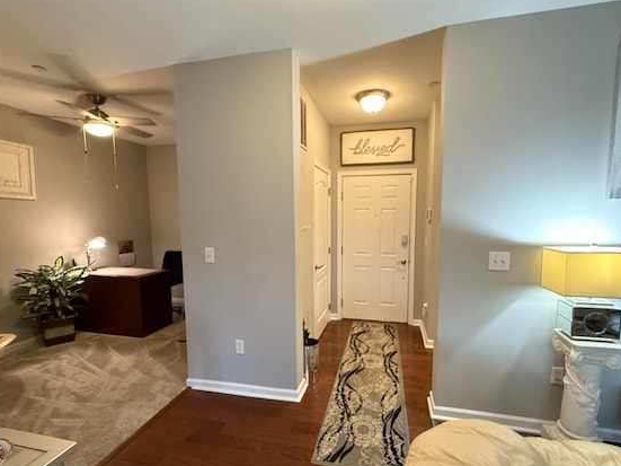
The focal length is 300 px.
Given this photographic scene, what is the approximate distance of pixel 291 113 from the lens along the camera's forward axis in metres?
2.26

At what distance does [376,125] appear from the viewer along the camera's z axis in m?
3.99

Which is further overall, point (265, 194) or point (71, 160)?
point (71, 160)

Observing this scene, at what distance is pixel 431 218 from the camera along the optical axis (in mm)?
3353

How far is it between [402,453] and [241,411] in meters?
1.21

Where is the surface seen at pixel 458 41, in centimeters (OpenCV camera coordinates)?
(97, -125, 196)

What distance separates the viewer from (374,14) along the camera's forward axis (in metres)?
1.89

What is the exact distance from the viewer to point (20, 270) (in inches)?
139

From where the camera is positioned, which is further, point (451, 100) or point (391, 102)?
point (391, 102)

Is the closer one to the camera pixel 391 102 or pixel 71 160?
pixel 391 102

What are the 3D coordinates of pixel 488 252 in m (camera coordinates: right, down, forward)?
(1.21, 0.13, 1.95)

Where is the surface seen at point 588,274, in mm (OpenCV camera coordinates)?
(1471, 220, 1482)

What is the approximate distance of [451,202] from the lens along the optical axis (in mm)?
2012

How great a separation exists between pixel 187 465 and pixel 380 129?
390cm

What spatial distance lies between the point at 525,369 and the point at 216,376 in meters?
2.37

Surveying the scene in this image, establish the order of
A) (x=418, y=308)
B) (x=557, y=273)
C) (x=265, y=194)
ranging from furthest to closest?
(x=418, y=308)
(x=265, y=194)
(x=557, y=273)

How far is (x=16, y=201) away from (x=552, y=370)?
5.29 meters

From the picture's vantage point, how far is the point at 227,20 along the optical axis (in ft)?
6.49

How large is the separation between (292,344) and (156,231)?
4.25m

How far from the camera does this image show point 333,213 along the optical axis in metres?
4.18

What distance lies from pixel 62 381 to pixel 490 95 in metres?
4.13

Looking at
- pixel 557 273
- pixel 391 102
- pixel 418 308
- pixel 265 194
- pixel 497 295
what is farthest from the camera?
pixel 418 308

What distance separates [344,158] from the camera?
407 cm
